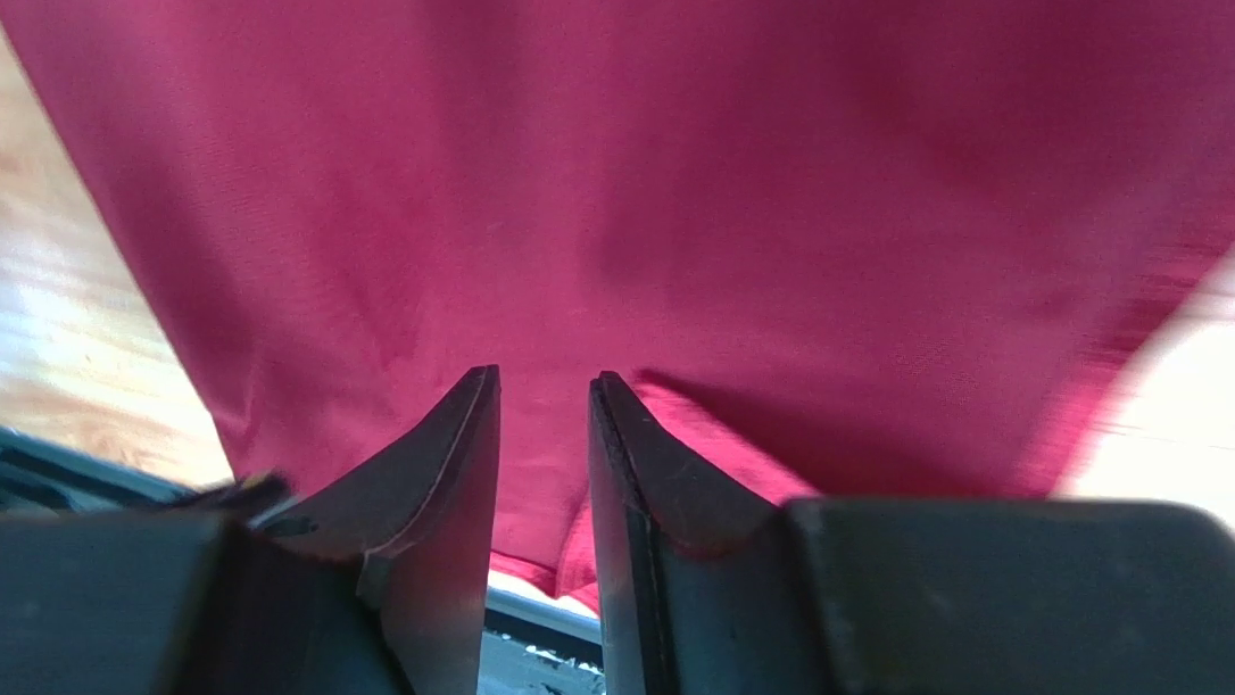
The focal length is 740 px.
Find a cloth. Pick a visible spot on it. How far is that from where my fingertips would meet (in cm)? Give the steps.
Where the fingertips would meet: at (540, 382), depth ≈ 14.9 cm
Cloth: at (807, 154), depth ≈ 13.3 cm
Ahead = object depth - fingertip depth = 13.3 - 14.9 = -1.6 cm
Right of the fingertips ≈ 4.9 cm
Down from the fingertips ≈ -4.3 cm
Distance = √(ahead² + right² + down²) = √((-1.6)² + 4.9² + (-4.3)²) = 6.7 cm
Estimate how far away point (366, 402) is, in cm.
23.3
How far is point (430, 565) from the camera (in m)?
0.069
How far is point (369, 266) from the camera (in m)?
0.195
